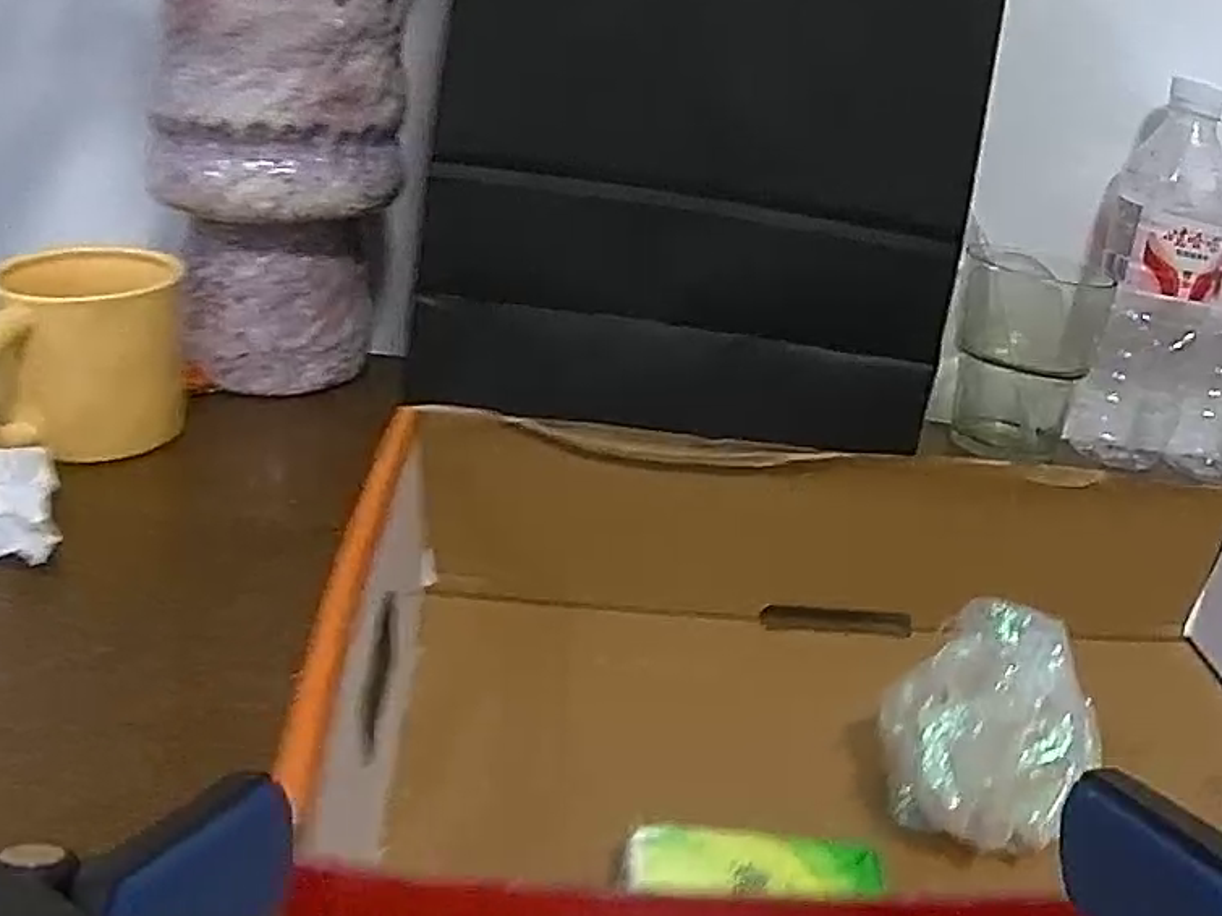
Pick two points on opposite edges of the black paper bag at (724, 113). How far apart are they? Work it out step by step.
Physical size ≈ 24.8 cm
Edge pixels: (443, 71), (976, 151)
Size in pixels = √((976 − 443)² + (151 − 71)²) = 539 px
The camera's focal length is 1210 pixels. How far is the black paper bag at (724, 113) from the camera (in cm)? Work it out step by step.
Distance = focal length × physical size / size in pixels = 1210 × 24.8 / 539 = 55.7 cm
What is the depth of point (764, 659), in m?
0.428
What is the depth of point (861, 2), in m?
0.516
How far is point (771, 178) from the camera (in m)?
0.546
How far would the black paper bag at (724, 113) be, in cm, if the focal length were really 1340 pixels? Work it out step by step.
Distance = focal length × physical size / size in pixels = 1340 × 24.8 / 539 = 61.7 cm
